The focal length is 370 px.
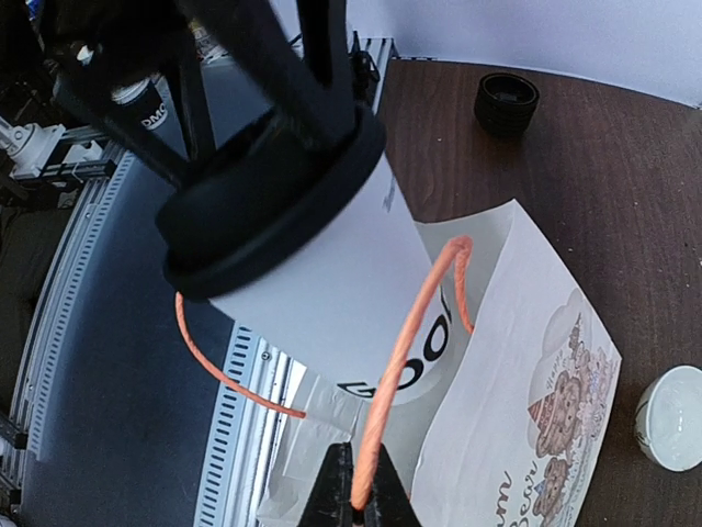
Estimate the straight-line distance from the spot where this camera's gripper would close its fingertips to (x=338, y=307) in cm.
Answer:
4.5

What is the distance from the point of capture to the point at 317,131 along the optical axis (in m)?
0.089

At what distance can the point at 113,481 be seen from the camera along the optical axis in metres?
0.379

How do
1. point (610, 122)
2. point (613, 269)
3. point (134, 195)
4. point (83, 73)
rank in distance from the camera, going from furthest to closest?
1. point (134, 195)
2. point (610, 122)
3. point (613, 269)
4. point (83, 73)

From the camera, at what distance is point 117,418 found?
41.6cm

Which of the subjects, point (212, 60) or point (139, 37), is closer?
point (139, 37)

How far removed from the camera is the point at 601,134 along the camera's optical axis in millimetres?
495

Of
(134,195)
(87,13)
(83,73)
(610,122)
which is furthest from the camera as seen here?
(134,195)

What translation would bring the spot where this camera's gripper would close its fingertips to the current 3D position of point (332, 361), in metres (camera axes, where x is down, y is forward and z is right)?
(-0.019, 0.037, -0.010)

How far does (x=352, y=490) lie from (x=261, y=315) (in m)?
0.058

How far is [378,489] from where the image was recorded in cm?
6.8

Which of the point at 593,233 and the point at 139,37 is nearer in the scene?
the point at 139,37

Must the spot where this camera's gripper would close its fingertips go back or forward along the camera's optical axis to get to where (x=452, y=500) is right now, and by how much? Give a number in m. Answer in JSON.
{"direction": "forward", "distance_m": 0.041}

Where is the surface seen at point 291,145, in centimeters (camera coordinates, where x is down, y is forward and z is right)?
(-2.9, 9.0, -1.7)

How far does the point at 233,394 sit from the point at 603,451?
0.448 meters

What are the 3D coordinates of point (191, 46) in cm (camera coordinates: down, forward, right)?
(-8.9, 12.7, -6.9)

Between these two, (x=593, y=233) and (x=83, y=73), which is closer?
(x=83, y=73)

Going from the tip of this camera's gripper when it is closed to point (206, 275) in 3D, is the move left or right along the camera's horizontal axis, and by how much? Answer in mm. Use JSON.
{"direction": "left", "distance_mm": 41}

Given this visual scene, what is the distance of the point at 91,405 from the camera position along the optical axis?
42.8 centimetres

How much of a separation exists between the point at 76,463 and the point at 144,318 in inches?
10.44

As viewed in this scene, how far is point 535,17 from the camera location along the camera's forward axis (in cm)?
51.4

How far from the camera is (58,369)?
0.460 m

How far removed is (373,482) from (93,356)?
57.2 cm

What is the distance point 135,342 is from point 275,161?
495 mm

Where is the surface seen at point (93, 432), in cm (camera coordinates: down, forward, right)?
(25.1, 41.1, -38.5)

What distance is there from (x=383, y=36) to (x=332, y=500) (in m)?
0.764

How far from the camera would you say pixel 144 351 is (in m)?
0.451
